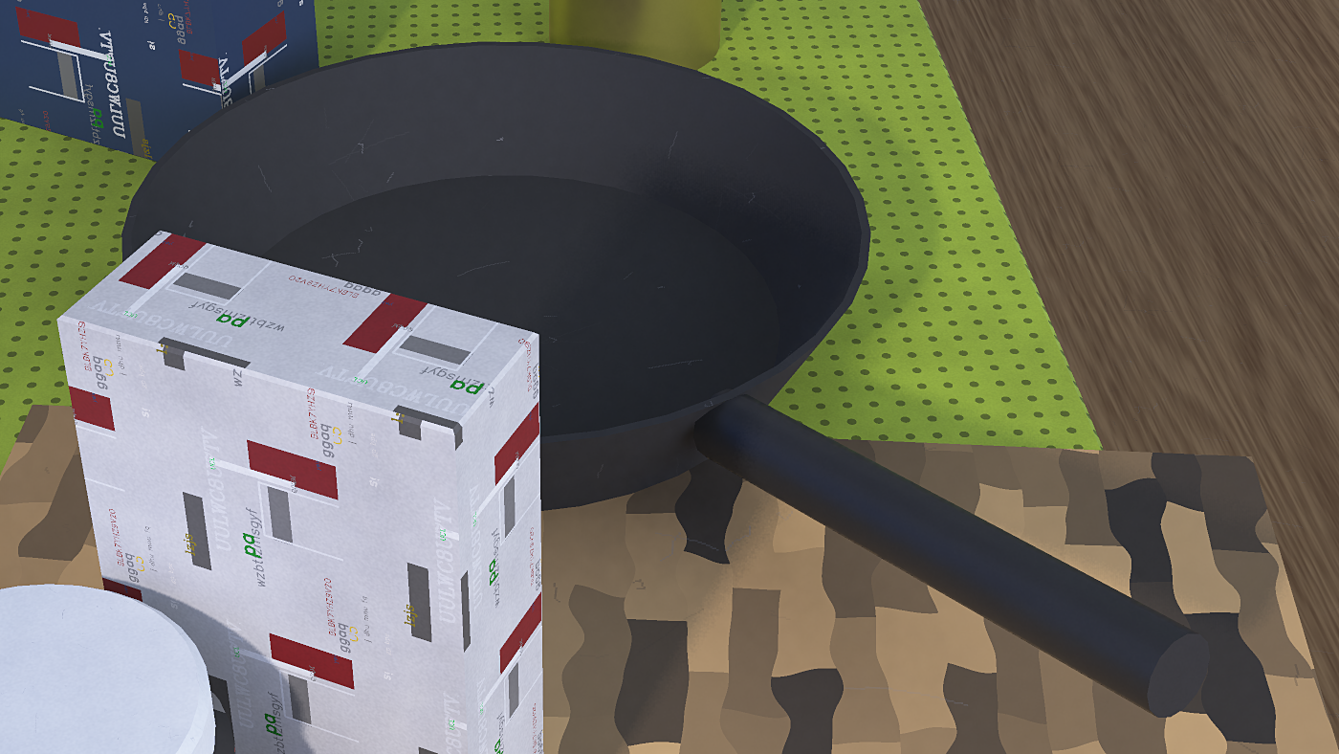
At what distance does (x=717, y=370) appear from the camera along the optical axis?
2.283 feet

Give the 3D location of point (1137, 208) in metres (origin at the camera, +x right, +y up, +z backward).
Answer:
(0.461, 0.166, -2.104)

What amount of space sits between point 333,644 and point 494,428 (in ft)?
0.22

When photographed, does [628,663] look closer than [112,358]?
No

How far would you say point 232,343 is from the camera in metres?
0.43

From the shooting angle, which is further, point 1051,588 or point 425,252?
point 425,252

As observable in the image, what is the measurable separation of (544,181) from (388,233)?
66mm

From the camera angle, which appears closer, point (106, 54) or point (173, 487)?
point (173, 487)

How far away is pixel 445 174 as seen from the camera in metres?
0.79

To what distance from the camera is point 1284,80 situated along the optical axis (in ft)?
7.62

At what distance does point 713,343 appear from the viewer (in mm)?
708

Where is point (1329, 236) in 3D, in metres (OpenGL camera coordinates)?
(0.641, 0.136, -2.072)

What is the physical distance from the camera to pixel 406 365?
42.2 cm

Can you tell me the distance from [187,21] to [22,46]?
0.08 m

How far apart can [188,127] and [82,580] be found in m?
0.23

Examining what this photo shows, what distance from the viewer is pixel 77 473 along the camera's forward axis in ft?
2.14

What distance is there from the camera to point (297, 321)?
43.3 centimetres
